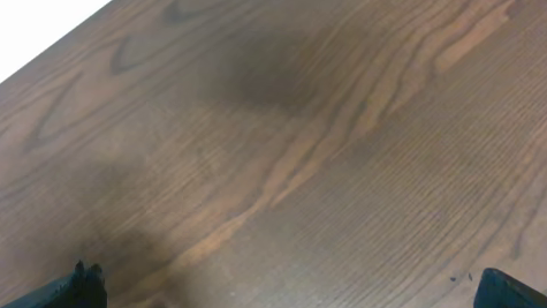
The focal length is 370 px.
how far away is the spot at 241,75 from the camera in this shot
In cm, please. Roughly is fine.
43 centimetres

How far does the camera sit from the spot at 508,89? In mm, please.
369 millimetres

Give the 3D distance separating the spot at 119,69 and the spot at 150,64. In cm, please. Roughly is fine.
4 centimetres

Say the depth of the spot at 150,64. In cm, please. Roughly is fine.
46 centimetres

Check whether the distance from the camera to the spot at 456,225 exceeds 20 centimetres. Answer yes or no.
yes

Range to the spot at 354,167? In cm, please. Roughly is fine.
38 centimetres

